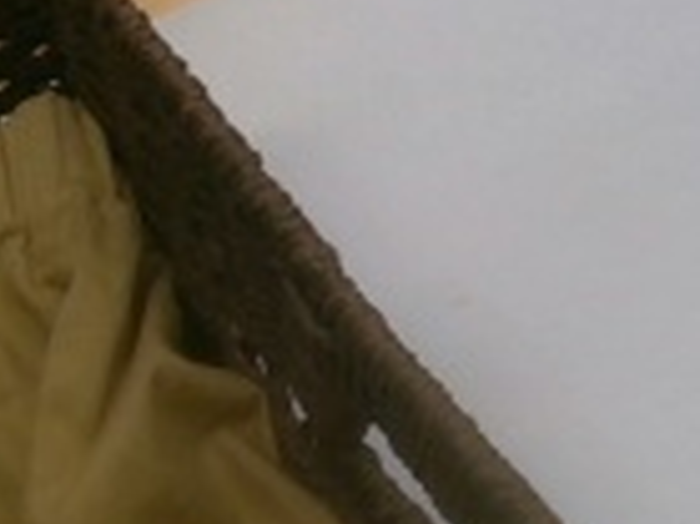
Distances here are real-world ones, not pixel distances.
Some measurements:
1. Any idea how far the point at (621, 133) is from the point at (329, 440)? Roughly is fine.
approximately 19 cm
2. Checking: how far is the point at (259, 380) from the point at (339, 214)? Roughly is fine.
approximately 11 cm
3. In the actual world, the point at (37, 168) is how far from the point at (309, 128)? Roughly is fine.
approximately 12 cm
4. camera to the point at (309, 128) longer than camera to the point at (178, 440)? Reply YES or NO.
YES
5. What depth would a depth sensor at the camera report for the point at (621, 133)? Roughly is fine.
approximately 38 cm
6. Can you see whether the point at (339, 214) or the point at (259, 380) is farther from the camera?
the point at (339, 214)
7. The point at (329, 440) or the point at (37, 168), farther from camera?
the point at (37, 168)
